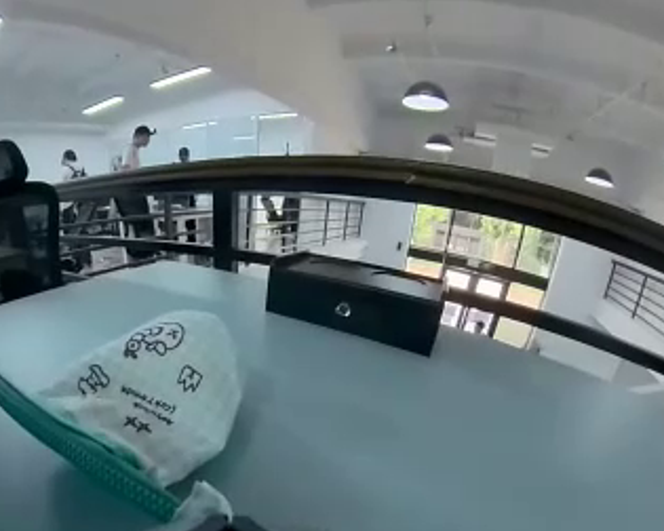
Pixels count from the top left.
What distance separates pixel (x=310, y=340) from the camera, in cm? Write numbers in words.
Forty-one centimetres.

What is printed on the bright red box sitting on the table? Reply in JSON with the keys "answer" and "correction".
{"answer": null, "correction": "The box on the table is black, not bright red."}

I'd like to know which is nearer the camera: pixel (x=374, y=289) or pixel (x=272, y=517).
Pixel (x=272, y=517).

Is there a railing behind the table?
Yes, there is.

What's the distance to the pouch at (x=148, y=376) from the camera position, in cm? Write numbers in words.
Eighteen centimetres.

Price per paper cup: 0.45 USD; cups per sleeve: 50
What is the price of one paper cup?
0.45 USD

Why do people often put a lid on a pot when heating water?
The lid keeps heat in, so the water boils faster.

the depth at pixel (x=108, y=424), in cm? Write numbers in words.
Fifteen centimetres.

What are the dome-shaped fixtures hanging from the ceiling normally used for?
Lighting the room

